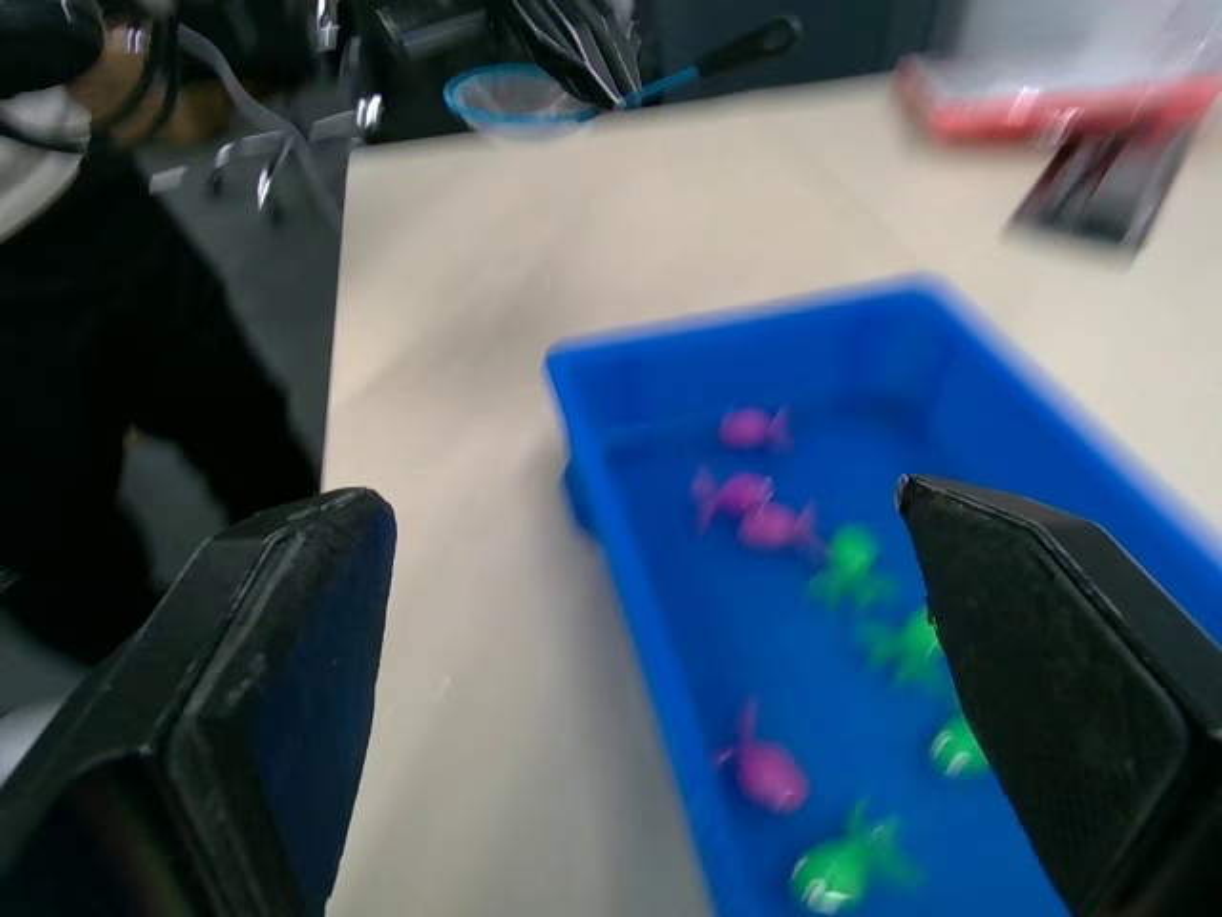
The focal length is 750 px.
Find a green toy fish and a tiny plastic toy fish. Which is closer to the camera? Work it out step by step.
Green toy fish: at (829, 879), depth ≈ 20.7 cm
Tiny plastic toy fish: at (850, 574), depth ≈ 29.2 cm
Compare the depths: 20.7 < 29.2
Closer: green toy fish
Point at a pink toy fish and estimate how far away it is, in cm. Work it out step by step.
Position in the image: (774, 784)
Endpoints: (738, 779), (784, 748)
Apparent size = √((784 - 738)² + (779 - 748)²) = 55 px
True size ≈ 1.8 cm
Distance = focal length · true size / apparent size = 750 · 1.8 / 55 = 24.5 cm
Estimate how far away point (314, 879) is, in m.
0.07
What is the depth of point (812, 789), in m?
0.23
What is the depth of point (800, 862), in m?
0.21
